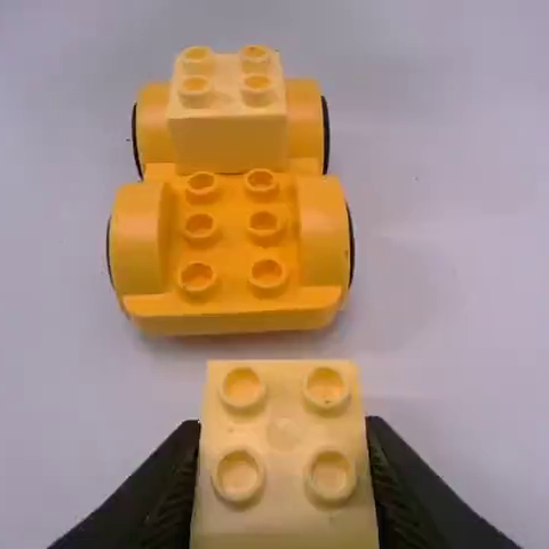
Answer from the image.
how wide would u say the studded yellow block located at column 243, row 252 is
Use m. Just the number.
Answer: 0.055
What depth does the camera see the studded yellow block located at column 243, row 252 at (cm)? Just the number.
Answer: 11.2
